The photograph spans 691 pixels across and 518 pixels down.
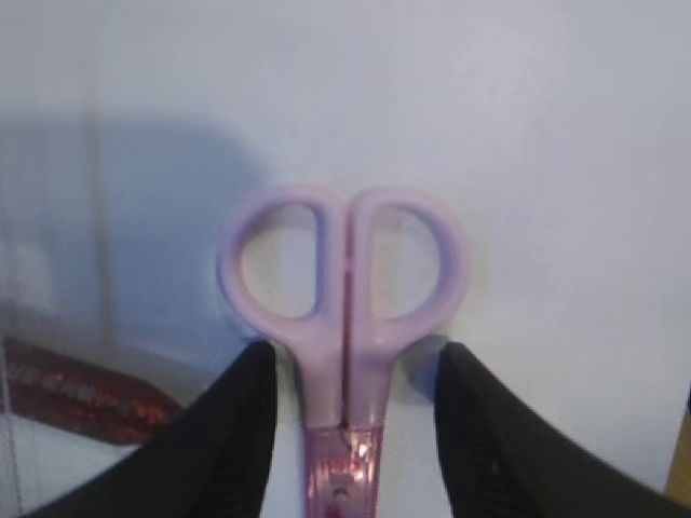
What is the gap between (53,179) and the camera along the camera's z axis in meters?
0.10

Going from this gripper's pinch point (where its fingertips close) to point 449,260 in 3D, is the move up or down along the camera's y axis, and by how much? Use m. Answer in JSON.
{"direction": "up", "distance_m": 0.028}

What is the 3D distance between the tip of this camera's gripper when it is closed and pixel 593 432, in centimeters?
5.6

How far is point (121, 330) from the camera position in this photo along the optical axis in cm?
10.8

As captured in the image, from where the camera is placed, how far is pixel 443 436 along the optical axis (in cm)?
11.1

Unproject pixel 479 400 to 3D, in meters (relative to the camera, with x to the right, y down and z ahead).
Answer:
(0.023, 0.027, 0.092)

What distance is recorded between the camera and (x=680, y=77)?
105mm

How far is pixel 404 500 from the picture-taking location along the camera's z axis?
124 millimetres

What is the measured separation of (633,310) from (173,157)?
0.333ft

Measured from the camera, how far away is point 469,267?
110 mm

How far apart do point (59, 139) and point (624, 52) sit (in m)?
0.11

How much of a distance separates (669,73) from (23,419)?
0.15m

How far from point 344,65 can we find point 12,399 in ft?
0.28

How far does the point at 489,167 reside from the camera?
0.11m

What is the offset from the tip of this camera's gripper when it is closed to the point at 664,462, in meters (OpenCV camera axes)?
(0.074, 0.021, 0.007)

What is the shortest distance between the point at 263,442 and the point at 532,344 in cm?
6.1

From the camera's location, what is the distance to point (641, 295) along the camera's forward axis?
0.381 ft

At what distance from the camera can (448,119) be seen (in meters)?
0.10

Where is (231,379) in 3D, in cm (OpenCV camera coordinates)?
(-2.1, 2.6, 9.9)

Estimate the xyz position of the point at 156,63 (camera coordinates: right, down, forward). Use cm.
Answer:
(-3.4, -3.2, 9.6)

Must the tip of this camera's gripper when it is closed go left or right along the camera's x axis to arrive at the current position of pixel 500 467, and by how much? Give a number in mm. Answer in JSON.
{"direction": "right", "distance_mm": 20}
